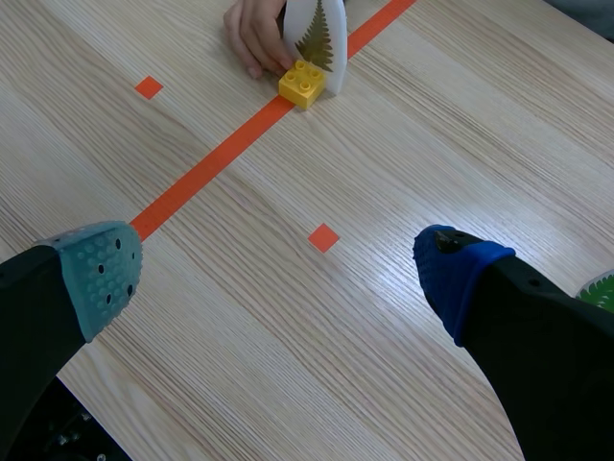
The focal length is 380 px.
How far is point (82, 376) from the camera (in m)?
0.265
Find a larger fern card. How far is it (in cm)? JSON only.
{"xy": [314, 23], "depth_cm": 30.1}
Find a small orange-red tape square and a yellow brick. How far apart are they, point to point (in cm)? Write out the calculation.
Small orange-red tape square: at (322, 237), depth ~ 31.5 cm
Yellow brick: at (301, 85), depth ~ 33.9 cm
Gap in the image plane ~ 13.8 cm
Depth gap = 33.9 - 31.5 = 2.4 cm
Distance = sqrt(gap in the image plane**2 + depth gap**2) = sqrt(13.8**2 + 2.4**2) = 14.0 cm
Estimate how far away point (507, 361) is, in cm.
8.3
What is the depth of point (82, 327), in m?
0.093
